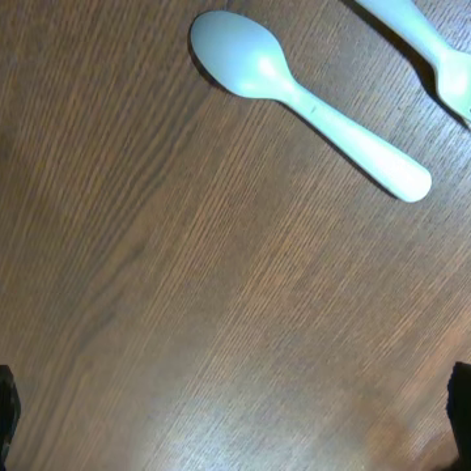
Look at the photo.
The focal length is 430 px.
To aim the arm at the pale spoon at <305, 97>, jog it 43 millimeters to the right and 44 millimeters up.
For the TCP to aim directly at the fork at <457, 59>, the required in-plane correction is 120 millimeters to the right and 63 millimeters up.
